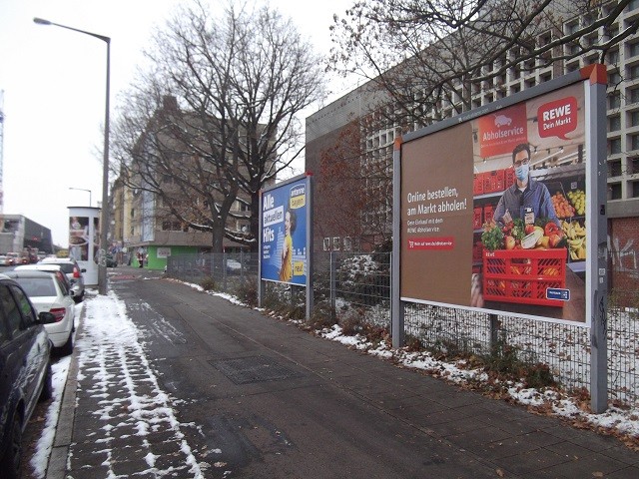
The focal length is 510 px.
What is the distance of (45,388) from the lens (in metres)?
6.18

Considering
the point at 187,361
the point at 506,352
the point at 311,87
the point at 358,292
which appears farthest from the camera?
the point at 311,87

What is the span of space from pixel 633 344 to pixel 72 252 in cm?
2396

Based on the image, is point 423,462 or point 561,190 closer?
point 423,462

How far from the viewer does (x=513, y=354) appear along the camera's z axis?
6.64 meters

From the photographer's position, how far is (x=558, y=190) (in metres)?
5.79

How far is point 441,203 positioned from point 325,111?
25.0 meters

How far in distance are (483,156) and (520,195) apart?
3.10ft

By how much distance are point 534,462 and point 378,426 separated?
1.54 m

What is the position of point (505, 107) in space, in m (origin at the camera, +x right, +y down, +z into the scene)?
(2.40, -1.71, 6.64)

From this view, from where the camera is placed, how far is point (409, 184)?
874cm

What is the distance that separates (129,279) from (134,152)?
29.1 ft

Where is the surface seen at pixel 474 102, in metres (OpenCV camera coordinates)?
(5.35, -4.73, 17.73)

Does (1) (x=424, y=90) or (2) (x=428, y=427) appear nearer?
(2) (x=428, y=427)

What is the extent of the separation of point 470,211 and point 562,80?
210 centimetres

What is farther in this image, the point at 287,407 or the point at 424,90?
the point at 424,90

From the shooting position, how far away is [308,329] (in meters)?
11.3

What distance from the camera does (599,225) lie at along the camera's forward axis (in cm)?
534

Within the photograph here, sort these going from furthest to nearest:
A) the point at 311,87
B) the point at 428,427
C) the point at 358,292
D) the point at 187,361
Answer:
1. the point at 311,87
2. the point at 358,292
3. the point at 187,361
4. the point at 428,427

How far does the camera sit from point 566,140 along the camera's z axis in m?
5.73

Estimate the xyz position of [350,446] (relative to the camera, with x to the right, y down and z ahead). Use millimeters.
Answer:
(291, 1917, 4766)

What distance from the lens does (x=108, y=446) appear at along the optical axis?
15.8 ft

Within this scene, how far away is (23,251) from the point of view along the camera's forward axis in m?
53.2
